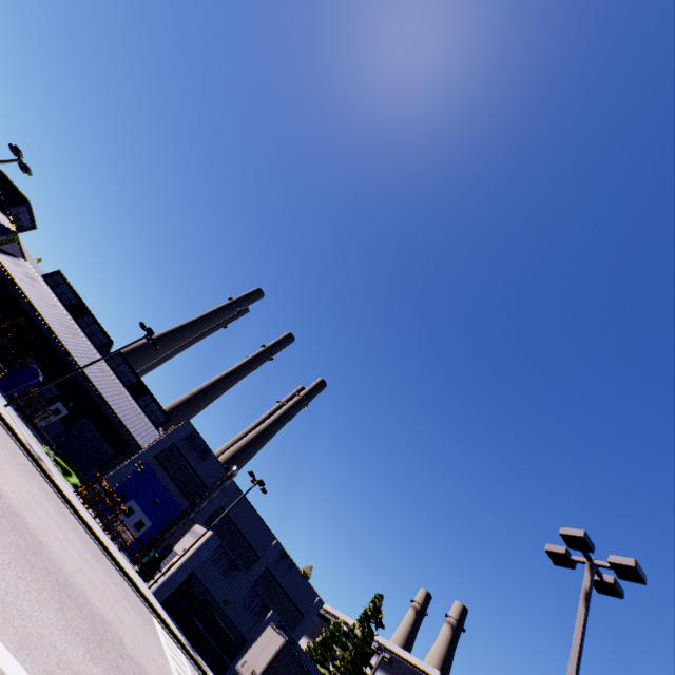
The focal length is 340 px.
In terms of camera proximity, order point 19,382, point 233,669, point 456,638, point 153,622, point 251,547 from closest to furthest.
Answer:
point 153,622, point 233,669, point 19,382, point 251,547, point 456,638

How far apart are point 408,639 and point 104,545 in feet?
192

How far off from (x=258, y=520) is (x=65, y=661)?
32521 mm

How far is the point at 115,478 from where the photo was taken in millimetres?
30094

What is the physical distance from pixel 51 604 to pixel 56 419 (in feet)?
117

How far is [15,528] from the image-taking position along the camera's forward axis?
8.91 m

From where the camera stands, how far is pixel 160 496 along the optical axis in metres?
31.7

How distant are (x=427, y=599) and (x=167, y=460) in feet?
181

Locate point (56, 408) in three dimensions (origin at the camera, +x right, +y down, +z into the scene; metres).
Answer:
(-29.25, 7.41, 35.12)

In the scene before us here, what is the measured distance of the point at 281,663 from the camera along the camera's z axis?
19562mm

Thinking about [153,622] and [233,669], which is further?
[233,669]

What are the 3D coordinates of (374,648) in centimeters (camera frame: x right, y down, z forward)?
(349, 2892, 3142)

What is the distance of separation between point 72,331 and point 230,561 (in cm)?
2862

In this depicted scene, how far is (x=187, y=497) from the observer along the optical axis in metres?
32.8

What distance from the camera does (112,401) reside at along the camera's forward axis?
33750 millimetres

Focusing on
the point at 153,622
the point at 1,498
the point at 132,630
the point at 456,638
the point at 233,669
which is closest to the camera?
the point at 1,498

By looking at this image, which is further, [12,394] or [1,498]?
[12,394]

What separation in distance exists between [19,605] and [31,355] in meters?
39.2

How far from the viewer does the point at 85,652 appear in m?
7.47

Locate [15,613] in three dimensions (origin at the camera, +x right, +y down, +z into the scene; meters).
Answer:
(-5.67, 4.86, 5.94)

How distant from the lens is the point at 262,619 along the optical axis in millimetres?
26344

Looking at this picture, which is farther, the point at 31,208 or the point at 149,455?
the point at 31,208

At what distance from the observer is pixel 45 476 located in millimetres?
18672
